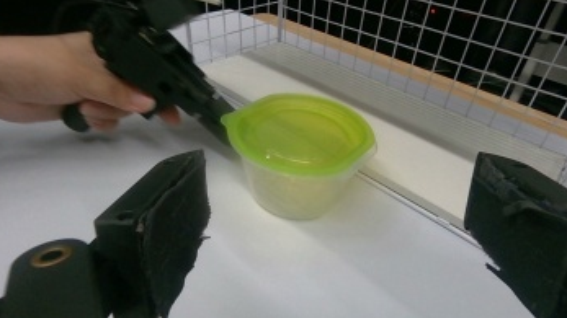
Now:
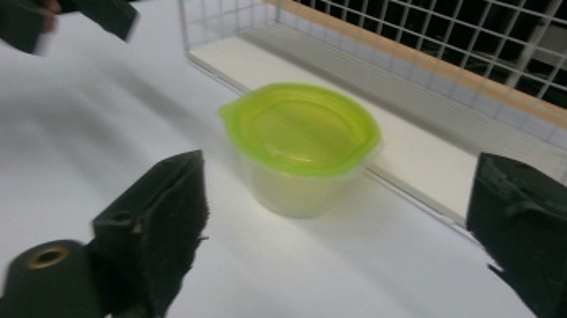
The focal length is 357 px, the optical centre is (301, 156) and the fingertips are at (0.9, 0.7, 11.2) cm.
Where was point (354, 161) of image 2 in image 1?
[348, 162]
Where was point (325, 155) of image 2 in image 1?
[322, 158]
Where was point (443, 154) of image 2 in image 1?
[439, 159]
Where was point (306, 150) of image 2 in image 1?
[303, 154]
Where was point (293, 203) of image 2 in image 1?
[292, 205]
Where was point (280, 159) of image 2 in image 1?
[278, 161]
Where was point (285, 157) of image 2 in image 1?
[283, 159]
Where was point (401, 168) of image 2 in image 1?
[398, 174]
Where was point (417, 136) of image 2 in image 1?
[413, 143]
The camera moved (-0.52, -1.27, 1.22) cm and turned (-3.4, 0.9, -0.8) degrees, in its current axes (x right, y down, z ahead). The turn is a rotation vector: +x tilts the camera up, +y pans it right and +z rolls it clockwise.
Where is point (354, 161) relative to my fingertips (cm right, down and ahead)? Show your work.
Match in image 1: (348, 162)
Lens distortion: small
With the camera's turn undone = (348, 162) rotated by (3.4, -0.9, 0.8) degrees = (342, 141)
Disparity in y = 141 − 161 = -20 px
Pixels from centre = 141 − 156 = -15 px
Depth = (focal length × move down − pixels from centre × move ahead) ÷ disparity = (357 × (-1.27) − (-15) × 1.22) ÷ (-20) = (-453.39 − (-18.3)) ÷ (-20) = -435.09 ÷ (-20) = 21.8 cm
Right of the camera = (x − centre x) × depth ÷ focal length = (354 − 301) × 21.8 ÷ 357 = 3.2 cm
Down from the camera = (y − centre y) × depth ÷ focal length = (161 − 156) × 21.8 ÷ 357 = 0.3 cm
Offset = (right, down, depth) − fingertips = (3.2, 0.3, 21.8) − (0.9, 0.7, 11.2) = (2.3, -0.4, 10.6) cm
Would the fingertips close on that exact spot? no
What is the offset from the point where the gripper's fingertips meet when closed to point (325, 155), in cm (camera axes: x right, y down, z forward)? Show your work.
Match in image 1: (322, 158)
Lens distortion: small
With the camera's turn undone = (322, 158) rotated by (3.4, -0.9, 0.8) degrees = (317, 137)
Disparity in y = 137 − 155 = -18 px
Pixels from centre = 137 − 156 = -19 px
Depth = (focal length × move down − pixels from centre × move ahead) ÷ disparity = (357 × (-1.27) − (-19) × 1.22) ÷ (-18) = (-453.39 − (-23.18)) ÷ (-18) = -430.21 ÷ (-18) = 23.9 cm
Right of the camera = (x − centre x) × depth ÷ focal length = (325 − 301) × 23.9 ÷ 357 = 1.6 cm
Down from the camera = (y − centre y) × depth ÷ focal length = (155 − 156) × 23.9 ÷ 357 = -0.1 cm
Offset = (right, down, depth) − fingertips = (1.6, -0.1, 23.9) − (0.9, 0.7, 11.2) = (0.7, -0.8, 12.7) cm
Would the fingertips close on that exact spot? no
